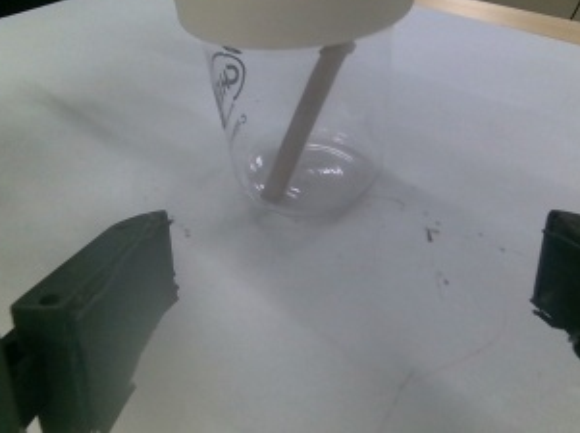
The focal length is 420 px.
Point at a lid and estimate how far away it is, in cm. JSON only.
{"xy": [241, 8], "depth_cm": 11.5}
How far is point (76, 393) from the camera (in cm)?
6.1
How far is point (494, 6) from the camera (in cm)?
41.7
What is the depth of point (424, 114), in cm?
24.8
